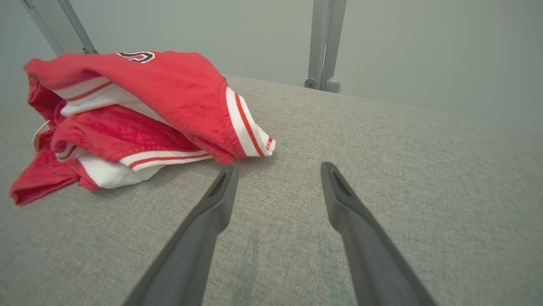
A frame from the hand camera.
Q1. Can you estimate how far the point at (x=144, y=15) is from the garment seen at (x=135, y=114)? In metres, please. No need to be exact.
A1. 0.72 m

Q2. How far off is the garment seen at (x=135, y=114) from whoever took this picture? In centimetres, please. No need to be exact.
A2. 18 cm

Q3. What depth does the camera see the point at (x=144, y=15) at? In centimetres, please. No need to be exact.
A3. 68 cm

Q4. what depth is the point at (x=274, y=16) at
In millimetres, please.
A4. 525 mm

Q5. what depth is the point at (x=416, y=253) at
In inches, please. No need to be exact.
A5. 5 in

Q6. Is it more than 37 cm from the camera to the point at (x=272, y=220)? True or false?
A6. false

